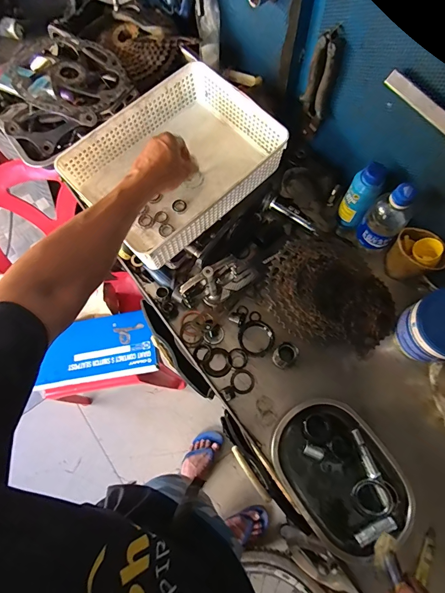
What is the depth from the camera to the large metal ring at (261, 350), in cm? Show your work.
Edge pixels: (237, 337), (275, 337)
Actual size across the line of sight ≈ 6.3 cm
Size in pixels = 275 - 237 = 38 px
Focal length ≈ 350 px
Distance = focal length × actual size / size in pixels = 350 × 6.3 / 38 = 58.0 cm
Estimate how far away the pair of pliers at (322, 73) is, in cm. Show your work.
Edge pixels: (338, 24), (305, 134)
Actual size across the line of sight ≈ 18.5 cm
Size in pixels = √((338 - 305)² + (134 - 24)²) = 115 px
Distance = focal length × actual size / size in pixels = 350 × 18.5 / 115 = 56.3 cm
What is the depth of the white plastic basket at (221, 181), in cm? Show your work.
Edge pixels: (125, 243), (274, 118)
Actual size across the line of sight ≈ 34.8 cm
Size in pixels = √((274 - 125)² + (243 - 118)²) = 194 px
Distance = focal length × actual size / size in pixels = 350 × 34.8 / 194 = 62.8 cm
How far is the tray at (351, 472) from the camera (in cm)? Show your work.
Edge pixels: (309, 402), (399, 542)
Actual size across the line of sight ≈ 24.6 cm
Size in pixels = √((399 - 309)² + (542 - 402)²) = 166 px
Distance = focal length × actual size / size in pixels = 350 × 24.6 / 166 = 51.9 cm
